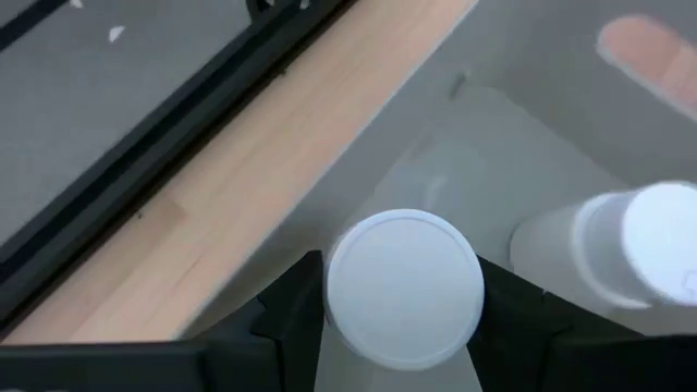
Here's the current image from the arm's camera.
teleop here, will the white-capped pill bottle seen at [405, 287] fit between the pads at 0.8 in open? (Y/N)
N
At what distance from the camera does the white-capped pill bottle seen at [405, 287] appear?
Approximately 3.0 in
